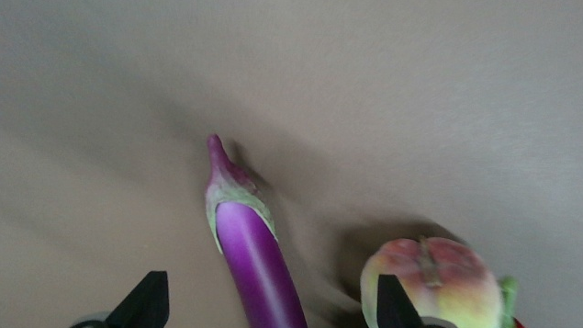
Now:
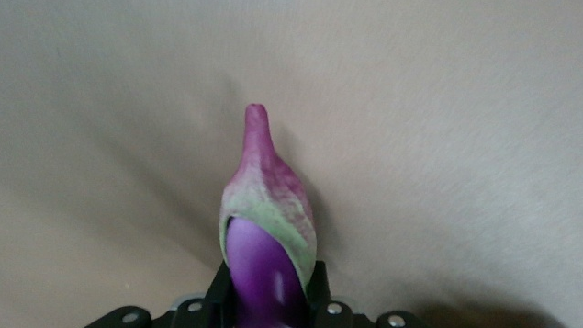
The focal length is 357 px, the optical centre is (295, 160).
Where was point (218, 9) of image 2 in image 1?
[168, 50]
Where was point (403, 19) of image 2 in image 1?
[289, 37]
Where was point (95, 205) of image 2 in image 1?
[112, 194]
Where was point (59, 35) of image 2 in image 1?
[68, 83]
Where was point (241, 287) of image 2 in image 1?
moved
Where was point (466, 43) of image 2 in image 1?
[334, 46]
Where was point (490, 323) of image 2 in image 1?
[393, 234]
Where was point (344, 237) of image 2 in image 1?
[281, 189]
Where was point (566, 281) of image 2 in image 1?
[437, 196]
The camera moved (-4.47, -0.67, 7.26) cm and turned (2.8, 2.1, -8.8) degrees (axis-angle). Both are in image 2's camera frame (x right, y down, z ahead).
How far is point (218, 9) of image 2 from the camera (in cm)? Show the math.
Same point in image 1: (168, 50)
Lens distortion: small
Corrected for the turn = (168, 50) rotated by (-2.8, -2.1, 8.8) degrees = (172, 49)
Parallax in x = 172 - 218 = -46 px
Pixels from centre = 172 - 295 = -123 px
Depth = (focal length × move right - pixels from centre × move ahead) / parallax = (357 × (-4.47) - (-123) × 7.26) / (-46) = (-1595.79 - (-892.98)) / (-46) = -702.81 / (-46) = 15.3 cm
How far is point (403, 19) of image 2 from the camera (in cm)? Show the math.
Same point in image 1: (289, 37)
Lens distortion: small
Corrected for the turn = (289, 37) rotated by (-2.8, -2.1, 8.8) degrees = (293, 56)
Parallax in x = 293 - 403 = -110 px
Pixels from centre = 293 - 295 = -2 px
Depth = (focal length × move right - pixels from centre × move ahead) / parallax = (357 × (-4.47) - (-2) × 7.26) / (-110) = (-1595.79 - (-14.52)) / (-110) = -1581.27 / (-110) = 14.4 cm
